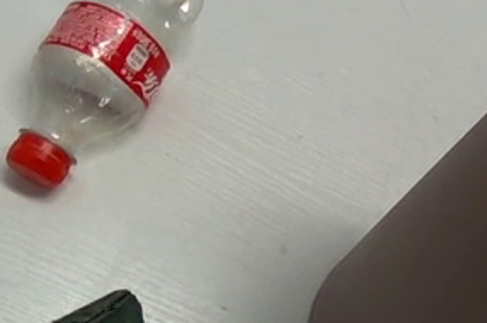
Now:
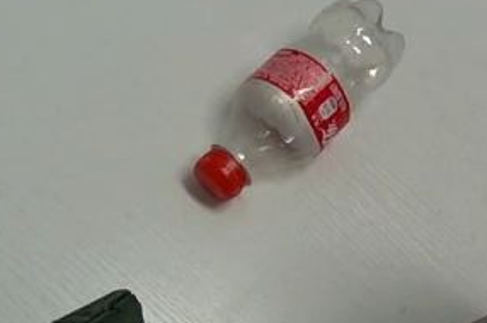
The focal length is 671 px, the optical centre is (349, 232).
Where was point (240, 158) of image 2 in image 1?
[55, 138]
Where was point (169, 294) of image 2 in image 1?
[18, 304]
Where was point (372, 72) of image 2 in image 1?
[184, 6]
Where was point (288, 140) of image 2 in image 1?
[103, 103]
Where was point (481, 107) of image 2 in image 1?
[318, 16]
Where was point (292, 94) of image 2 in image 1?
[89, 52]
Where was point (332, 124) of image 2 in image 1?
[150, 74]
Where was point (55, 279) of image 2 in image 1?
out of view
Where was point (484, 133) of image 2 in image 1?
[328, 42]
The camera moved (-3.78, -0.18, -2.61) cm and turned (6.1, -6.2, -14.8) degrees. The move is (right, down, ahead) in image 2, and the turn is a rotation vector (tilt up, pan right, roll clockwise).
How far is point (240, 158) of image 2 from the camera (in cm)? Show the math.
Match in image 1: (55, 138)
Lens distortion: small
With the camera's turn undone = (55, 138) rotated by (-6.1, 6.2, 14.8) degrees = (163, 152)
Parallax in x = 163 − 240 = -77 px
Pixels from centre = 163 − 349 = -186 px
Depth = (focal length × move right − pixels from centre × move ahead) / parallax = (671 × (-3.78) − (-186) × (-2.61)) / (-77) = (-2536.38 − 485.46) / (-77) = -3021.84 / (-77) = 39.2 cm
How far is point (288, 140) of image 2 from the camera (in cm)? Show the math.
Match in image 1: (103, 103)
Lens distortion: small
With the camera's turn undone = (103, 103) rotated by (-6.1, 6.2, 14.8) degrees = (215, 132)
Parallax in x = 215 − 288 = -73 px
Pixels from centre = 215 − 349 = -134 px
Depth = (focal length × move right − pixels from centre × move ahead) / parallax = (671 × (-3.78) − (-134) × (-2.61)) / (-73) = (-2536.38 − 349.74) / (-73) = -2886.12 / (-73) = 39.5 cm
